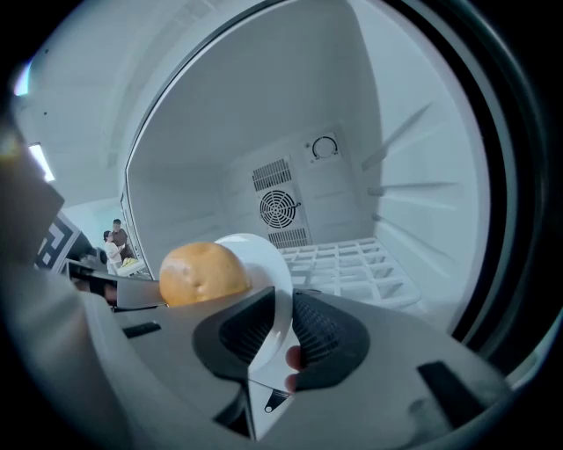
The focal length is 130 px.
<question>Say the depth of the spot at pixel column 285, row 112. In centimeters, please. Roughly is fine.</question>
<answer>16 centimeters</answer>
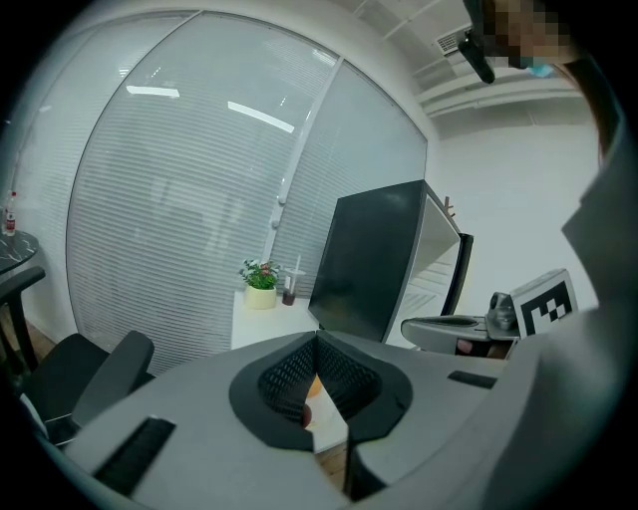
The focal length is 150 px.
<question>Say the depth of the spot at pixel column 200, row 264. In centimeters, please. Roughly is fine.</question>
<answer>52 centimeters</answer>
